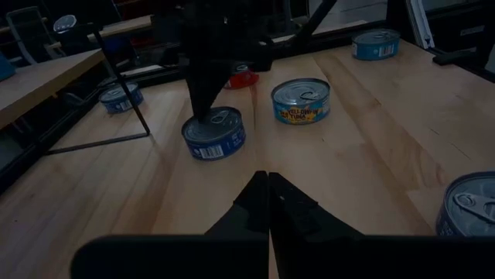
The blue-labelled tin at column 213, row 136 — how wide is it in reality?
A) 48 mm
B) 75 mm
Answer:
B)
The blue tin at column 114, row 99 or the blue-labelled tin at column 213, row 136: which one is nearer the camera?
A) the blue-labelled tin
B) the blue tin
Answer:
A)
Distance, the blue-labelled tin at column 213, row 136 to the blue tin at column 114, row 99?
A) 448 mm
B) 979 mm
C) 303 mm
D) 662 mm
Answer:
C)
